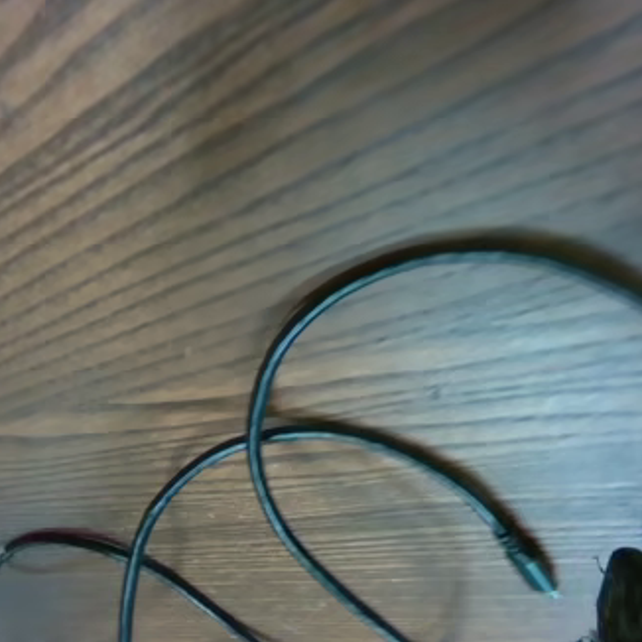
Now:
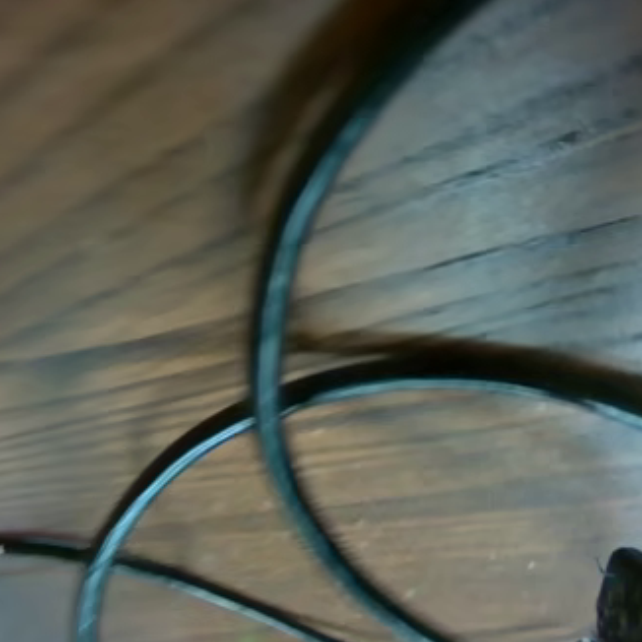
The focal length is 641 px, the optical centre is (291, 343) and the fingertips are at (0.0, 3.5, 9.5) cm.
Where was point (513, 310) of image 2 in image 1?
[368, 406]
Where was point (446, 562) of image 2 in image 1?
[345, 572]
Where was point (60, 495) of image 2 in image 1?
[112, 498]
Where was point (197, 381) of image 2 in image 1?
[219, 426]
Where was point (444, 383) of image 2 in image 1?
[337, 439]
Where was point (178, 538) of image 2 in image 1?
[177, 542]
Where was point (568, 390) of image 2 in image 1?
[395, 450]
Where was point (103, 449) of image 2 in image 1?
[153, 466]
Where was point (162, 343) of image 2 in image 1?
[207, 403]
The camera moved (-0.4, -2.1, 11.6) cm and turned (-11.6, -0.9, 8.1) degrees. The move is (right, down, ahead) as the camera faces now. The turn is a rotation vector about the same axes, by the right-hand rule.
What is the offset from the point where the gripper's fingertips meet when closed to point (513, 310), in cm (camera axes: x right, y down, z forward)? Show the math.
Match in image 1: (368, 406)
Lens distortion: small
With the camera's turn undone = (368, 406) rotated by (11.6, 0.9, -8.1) degrees = (377, 264)
Shift in x = 377 - 513 = -136 px
Pixels from centre = 377 - 291 = 86 px
Depth = (focal length * move right - pixels from centre * move ahead) / shift = (641 * (-0.4) - 86 * 11.6) / (-136) = (-256.4 - 997.6) / (-136) = -1254 / (-136) = 9.2 cm
Right of the camera = (x - centre x) * depth / focal length = (513 - 291) * 9.2 / 641 = 3.2 cm
Down from the camera = (y - centre y) * depth / focal length = (310 - 343) * 9.2 / 641 = -0.5 cm
From the fingertips = (right, down, depth) - fingertips = (3.2, -0.5, 9.2) - (0.0, 3.5, 9.5) = (3.2, -4.0, -0.3) cm
Would closing now pinch that exact spot? no
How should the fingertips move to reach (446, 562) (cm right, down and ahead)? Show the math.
Match in image 1: (345, 572)
Lens distortion: small
With the camera's turn undone = (345, 572) rotated by (11.6, 0.9, -8.1) degrees = (374, 424)
Shift in y = 424 - 562 = -138 px
Pixels from centre = 424 - 343 = 81 px
Depth = (focal length * move down - pixels from centre * move ahead) / shift = (641 * (-2.1) - 81 * 11.6) / (-138) = (-1346.1 - 939.6) / (-138) = -2285.7 / (-138) = 16.6 cm
Right of the camera = (x - centre x) * depth / focal length = (446 - 291) * 16.6 / 641 = 4.0 cm
Down from the camera = (y - centre y) * depth / focal length = (562 - 343) * 16.6 / 641 = 5.7 cm
From the fingertips = (right, down, depth) - fingertips = (4.0, 5.7, 16.6) - (0.0, 3.5, 9.5) = (4.0, 2.2, 7.1) cm
Would closing now pinch that exact spot? no
